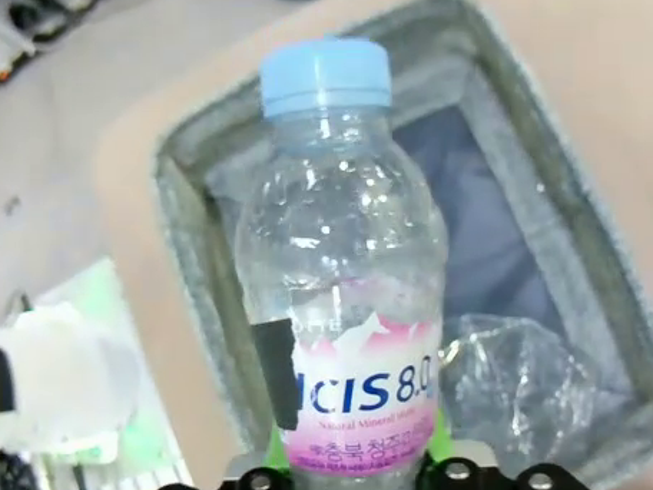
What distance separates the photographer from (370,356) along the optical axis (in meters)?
0.094

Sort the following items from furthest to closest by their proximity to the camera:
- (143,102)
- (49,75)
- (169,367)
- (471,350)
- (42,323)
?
1. (49,75)
2. (42,323)
3. (143,102)
4. (169,367)
5. (471,350)

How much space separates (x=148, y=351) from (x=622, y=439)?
0.330m

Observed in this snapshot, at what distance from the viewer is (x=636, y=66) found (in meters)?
0.319

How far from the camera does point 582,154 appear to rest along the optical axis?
1.053 feet

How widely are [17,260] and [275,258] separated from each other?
71.53 inches

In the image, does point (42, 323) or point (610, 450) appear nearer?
point (610, 450)

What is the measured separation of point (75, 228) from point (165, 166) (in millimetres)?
1390

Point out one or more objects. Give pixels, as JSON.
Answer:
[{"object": "clear blue-capped plastic bottle", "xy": [344, 315]}]

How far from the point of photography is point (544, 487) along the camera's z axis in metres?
0.091

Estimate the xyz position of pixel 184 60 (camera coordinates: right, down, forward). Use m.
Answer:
(-0.446, -0.579, 1.530)

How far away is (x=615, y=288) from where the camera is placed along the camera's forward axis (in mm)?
255

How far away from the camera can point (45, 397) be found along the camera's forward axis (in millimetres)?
416

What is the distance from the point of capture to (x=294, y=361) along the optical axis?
0.098 meters

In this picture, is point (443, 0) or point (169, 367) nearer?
point (443, 0)

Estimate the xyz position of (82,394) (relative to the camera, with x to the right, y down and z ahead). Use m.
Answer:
(-0.246, 0.146, 0.469)

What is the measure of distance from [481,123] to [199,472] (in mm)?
317

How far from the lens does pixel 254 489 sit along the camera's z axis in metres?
0.099
